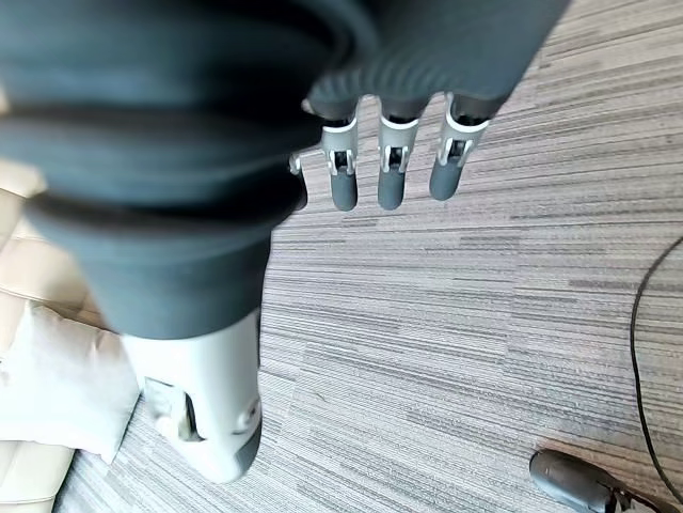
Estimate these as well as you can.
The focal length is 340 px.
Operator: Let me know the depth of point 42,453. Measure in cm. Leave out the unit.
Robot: 109.0
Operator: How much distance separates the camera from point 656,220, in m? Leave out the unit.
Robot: 0.551
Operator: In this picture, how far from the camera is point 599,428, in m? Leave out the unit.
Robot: 0.520
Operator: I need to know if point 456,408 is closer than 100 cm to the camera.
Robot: Yep
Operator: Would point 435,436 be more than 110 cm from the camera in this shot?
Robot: Nope
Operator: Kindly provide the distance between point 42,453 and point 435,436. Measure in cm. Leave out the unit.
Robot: 125.0
